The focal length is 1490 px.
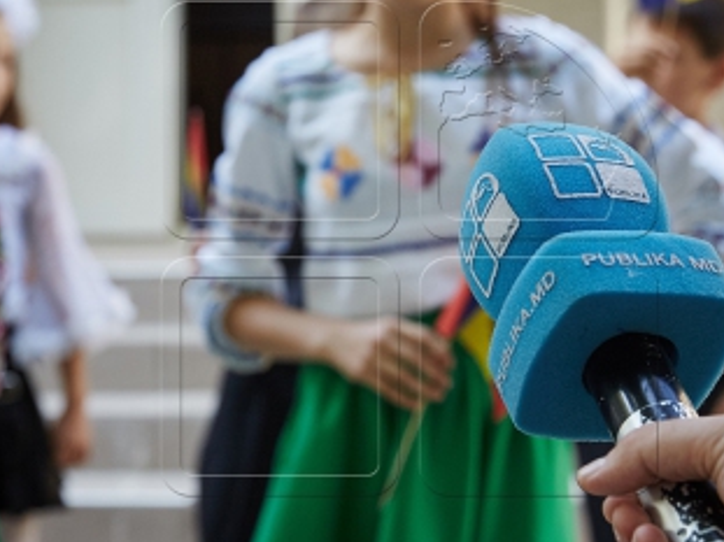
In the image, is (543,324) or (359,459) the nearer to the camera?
(543,324)

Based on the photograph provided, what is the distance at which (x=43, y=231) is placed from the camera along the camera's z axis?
2.85 m

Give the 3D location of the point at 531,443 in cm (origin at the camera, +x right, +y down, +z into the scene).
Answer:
(16, 16, 137)

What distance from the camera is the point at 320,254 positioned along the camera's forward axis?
3.88 feet

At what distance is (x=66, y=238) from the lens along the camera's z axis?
9.41 ft

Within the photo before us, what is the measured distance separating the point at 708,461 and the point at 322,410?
3.19 feet

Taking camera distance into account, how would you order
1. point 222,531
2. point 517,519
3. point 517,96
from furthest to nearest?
point 222,531, point 517,519, point 517,96

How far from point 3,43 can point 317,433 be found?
1.62 meters

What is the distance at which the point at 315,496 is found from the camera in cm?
166

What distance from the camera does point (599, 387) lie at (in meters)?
0.69

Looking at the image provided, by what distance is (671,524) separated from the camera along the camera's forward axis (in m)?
0.64

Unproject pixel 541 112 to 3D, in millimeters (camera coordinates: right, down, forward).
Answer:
(94, -83, 775)

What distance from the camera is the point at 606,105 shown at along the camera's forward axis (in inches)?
34.5

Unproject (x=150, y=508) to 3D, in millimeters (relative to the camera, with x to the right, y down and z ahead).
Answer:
(-528, 593, 3759)

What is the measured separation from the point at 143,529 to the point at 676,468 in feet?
10.7

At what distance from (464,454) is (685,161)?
447 mm

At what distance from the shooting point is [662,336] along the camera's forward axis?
0.68 metres

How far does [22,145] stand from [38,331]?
1.17 feet

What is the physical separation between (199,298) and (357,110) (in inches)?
17.3

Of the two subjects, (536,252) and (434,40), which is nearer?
(536,252)

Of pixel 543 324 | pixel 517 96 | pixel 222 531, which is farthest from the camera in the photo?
pixel 222 531

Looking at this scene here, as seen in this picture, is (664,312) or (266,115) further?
(266,115)

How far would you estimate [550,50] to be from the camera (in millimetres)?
835
